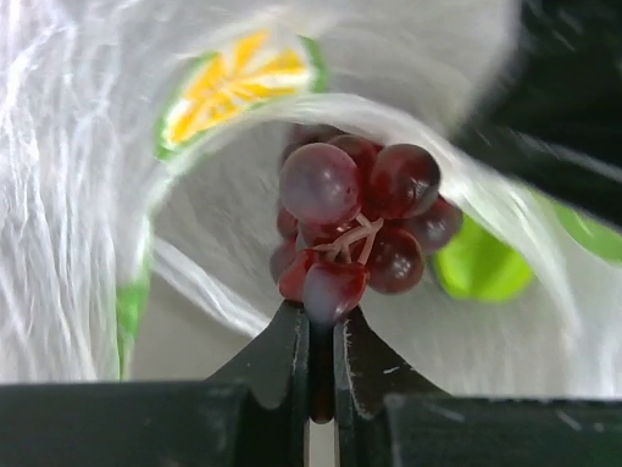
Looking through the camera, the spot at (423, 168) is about 12.3 cm away.
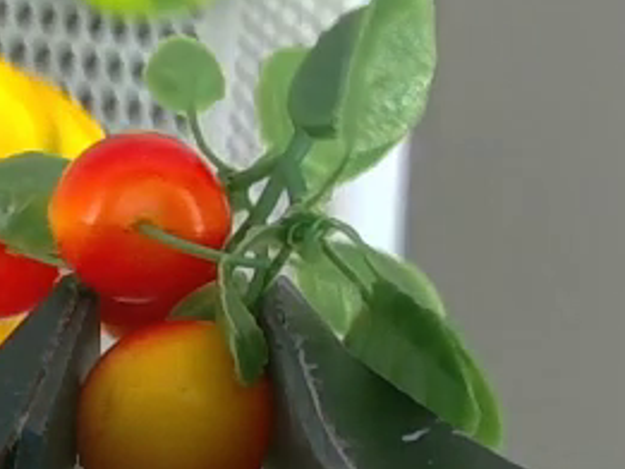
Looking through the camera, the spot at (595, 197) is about 40.3 cm away.
